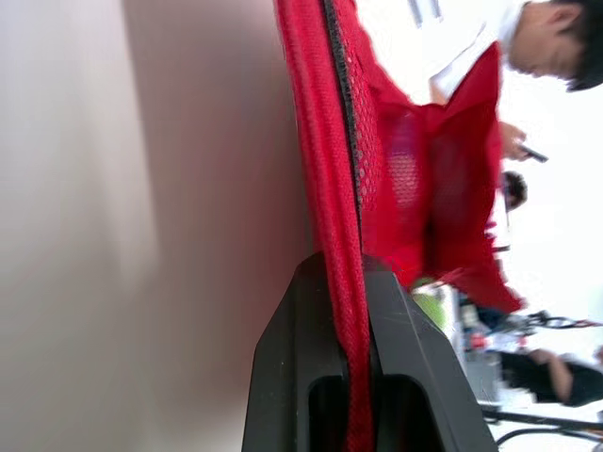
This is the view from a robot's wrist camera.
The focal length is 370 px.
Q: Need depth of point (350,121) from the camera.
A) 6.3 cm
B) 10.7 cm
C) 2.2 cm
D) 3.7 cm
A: A
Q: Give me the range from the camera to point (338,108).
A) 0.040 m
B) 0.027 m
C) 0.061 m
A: C
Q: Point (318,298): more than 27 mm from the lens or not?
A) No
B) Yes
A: B
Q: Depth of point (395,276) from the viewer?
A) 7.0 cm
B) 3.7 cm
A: A
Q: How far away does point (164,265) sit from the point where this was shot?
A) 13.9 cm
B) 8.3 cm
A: B
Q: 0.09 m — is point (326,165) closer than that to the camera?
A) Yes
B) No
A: A
